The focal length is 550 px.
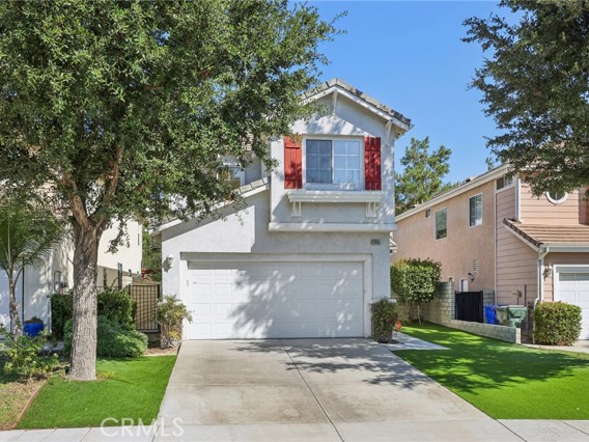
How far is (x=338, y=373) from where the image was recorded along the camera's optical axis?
10650 mm

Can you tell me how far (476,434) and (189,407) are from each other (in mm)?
4133

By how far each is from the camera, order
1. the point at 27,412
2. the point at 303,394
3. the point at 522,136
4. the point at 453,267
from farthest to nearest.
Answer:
1. the point at 453,267
2. the point at 522,136
3. the point at 303,394
4. the point at 27,412

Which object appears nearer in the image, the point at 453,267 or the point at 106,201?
the point at 106,201

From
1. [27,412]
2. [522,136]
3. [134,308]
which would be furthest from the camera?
[134,308]

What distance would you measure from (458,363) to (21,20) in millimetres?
10067

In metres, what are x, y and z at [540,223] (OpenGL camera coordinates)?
(7.84, -0.08, -17.46)

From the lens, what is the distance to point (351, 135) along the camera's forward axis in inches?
578

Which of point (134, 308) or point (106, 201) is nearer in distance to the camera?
point (106, 201)

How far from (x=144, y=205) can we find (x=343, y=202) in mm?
6467

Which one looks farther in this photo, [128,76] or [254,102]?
[254,102]

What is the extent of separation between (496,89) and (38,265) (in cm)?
1194

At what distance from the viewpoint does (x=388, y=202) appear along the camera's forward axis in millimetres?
14716

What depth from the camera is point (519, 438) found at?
711 centimetres

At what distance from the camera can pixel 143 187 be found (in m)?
9.00

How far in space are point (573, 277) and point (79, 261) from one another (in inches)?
539

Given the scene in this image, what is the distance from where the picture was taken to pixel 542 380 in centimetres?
1012

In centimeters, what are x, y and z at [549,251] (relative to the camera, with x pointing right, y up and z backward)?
(736, -88, -1586)

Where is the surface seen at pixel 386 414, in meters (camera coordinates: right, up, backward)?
(1.36, -2.86, -8.14)

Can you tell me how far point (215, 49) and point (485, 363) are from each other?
8402 millimetres

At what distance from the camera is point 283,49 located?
934 centimetres

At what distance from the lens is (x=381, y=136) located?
14873 mm

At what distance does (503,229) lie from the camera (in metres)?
18.2
